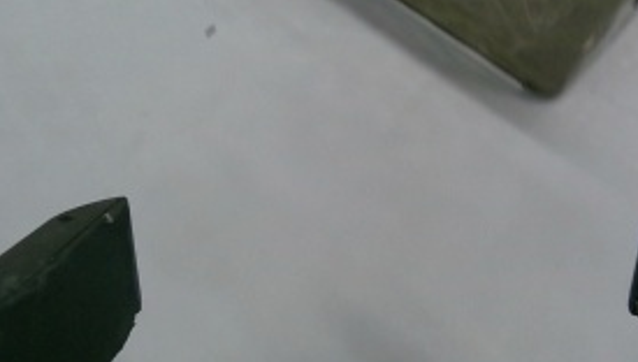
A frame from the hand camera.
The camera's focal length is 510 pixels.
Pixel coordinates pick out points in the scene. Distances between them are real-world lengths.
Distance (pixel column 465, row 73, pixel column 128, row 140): 14 cm
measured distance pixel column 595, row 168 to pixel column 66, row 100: 21 cm
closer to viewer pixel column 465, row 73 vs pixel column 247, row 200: pixel column 247, row 200
